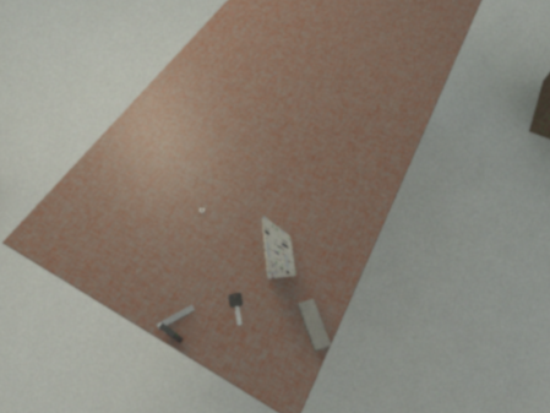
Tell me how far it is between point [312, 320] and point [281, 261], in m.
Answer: 0.11 m.
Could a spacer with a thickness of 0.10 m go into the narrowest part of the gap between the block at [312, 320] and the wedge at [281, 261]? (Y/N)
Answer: N.
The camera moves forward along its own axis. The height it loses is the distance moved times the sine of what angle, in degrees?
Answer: 62 deg.
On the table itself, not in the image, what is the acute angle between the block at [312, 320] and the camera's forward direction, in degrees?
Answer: 20 deg.
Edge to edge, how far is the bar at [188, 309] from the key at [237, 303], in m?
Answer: 0.06 m.
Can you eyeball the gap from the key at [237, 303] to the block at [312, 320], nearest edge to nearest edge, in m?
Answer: 0.10 m.
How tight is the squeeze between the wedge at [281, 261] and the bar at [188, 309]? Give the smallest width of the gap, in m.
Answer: 0.14 m.
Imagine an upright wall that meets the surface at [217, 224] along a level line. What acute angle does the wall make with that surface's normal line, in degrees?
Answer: 0 deg.
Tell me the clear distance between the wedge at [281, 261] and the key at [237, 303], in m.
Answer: 0.06 m.
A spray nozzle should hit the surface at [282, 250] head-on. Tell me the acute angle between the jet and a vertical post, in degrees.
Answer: 63 deg.
